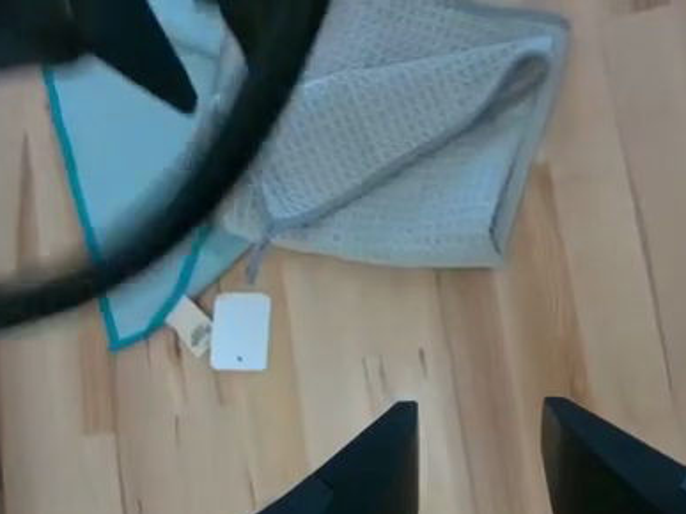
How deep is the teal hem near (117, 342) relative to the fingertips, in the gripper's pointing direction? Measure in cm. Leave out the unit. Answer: 25.7
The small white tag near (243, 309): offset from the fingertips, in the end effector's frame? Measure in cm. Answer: 12.7 to the left, then 6.1 down, then 25.3 forward
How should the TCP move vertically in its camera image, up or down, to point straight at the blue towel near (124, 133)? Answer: up
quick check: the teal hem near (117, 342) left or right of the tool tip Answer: left
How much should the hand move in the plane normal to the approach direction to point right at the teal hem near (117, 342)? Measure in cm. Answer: 21.5 to the left, then 8.6 down
